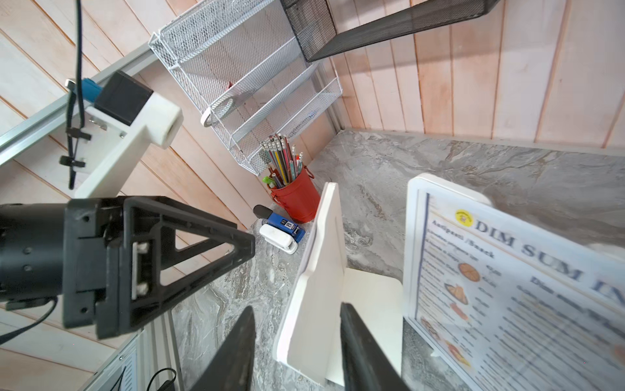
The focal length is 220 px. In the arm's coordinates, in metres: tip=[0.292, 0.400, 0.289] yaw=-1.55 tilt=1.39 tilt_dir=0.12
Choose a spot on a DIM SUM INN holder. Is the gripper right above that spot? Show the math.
DIM SUM INN holder: pixel (469, 232)
Spot straight below the gripper: below the image
Gap right in the image ≈ 0.099 m
Gap up in the image ≈ 0.073 m
Image right, in the arm's axes = (cos(yaw), sin(yaw)) = (cos(-1.55), sin(-1.55)) = (0.021, -1.000)
Image up, in the arm's axes = (-sin(yaw), cos(yaw)) = (1.000, 0.021)
Move = gap right * image right + gap up * image up = 0.099 * (0.021, -1.000) + 0.073 * (1.000, 0.021) = (0.075, -0.097) m
Goal = tip + move = (0.292, 0.400) + (0.075, -0.097) = (0.367, 0.303) m
Length of the move = sqrt(0.075^2 + (-0.097)^2) = 0.123 m
Lined up (within 0.02 m)? 0.123 >= 0.02, so no
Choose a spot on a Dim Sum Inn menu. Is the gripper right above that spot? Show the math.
Dim Sum Inn menu: pixel (519, 311)
Spot straight below the gripper: below the image
Gap right in the image ≈ 0.107 m
Gap up in the image ≈ 0.033 m
Image right, in the arm's axes = (cos(yaw), sin(yaw)) = (cos(-1.55), sin(-1.55)) = (0.021, -1.000)
Image up, in the arm's axes = (-sin(yaw), cos(yaw)) = (1.000, 0.021)
Move = gap right * image right + gap up * image up = 0.107 * (0.021, -1.000) + 0.033 * (1.000, 0.021) = (0.035, -0.106) m
Goal = tip + move = (0.292, 0.400) + (0.035, -0.106) = (0.327, 0.294) m
Length of the move = sqrt(0.035^2 + (-0.106)^2) = 0.112 m
Lined up (within 0.02 m)? 0.112 >= 0.02, so no
